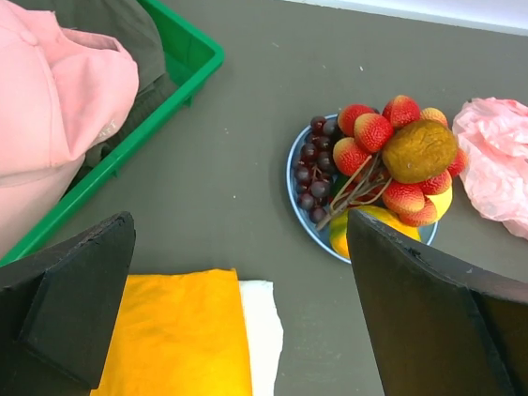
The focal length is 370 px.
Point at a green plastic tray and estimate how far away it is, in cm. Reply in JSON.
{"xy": [185, 54], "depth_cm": 46.0}
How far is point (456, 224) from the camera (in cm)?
48.1
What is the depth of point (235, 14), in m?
0.541
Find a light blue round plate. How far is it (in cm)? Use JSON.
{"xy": [306, 223], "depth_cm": 40.8}
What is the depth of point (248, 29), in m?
0.535
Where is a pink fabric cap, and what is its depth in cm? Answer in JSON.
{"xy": [16, 114], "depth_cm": 28.2}
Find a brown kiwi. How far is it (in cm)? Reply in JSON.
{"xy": [418, 150], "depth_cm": 33.0}
